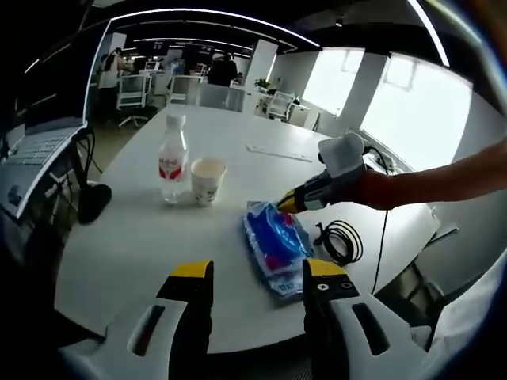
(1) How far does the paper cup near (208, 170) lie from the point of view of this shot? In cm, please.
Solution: 33.1 centimeters
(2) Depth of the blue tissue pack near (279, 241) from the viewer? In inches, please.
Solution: 10.7 inches
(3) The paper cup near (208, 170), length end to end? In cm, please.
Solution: 9.5 centimeters
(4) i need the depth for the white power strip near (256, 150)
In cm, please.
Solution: 62.2 centimeters
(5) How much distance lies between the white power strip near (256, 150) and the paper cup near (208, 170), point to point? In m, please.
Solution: 0.323 meters
